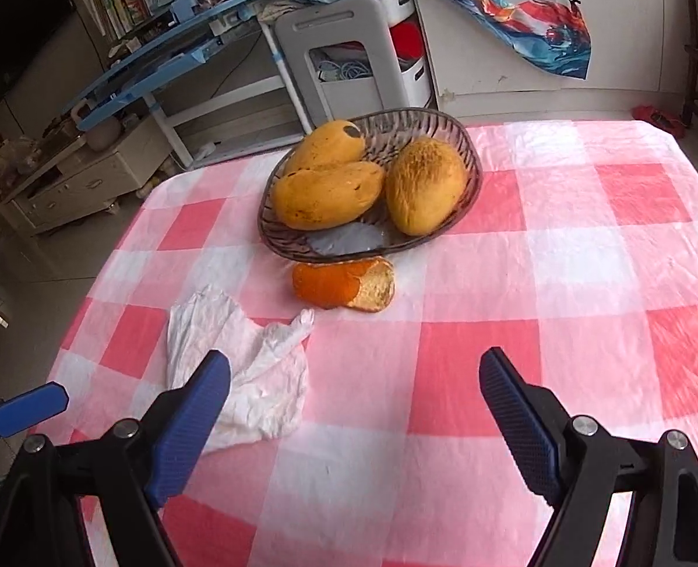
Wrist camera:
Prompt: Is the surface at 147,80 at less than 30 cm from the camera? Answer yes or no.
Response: no

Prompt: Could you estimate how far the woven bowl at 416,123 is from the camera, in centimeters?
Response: approximately 25.0 cm

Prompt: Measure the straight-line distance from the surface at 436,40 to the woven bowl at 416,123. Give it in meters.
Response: approximately 0.805 m

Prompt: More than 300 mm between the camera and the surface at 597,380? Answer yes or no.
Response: no

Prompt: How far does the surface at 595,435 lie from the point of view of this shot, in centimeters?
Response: approximately 6.4 cm

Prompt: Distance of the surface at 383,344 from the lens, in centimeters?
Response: approximately 16.6 cm

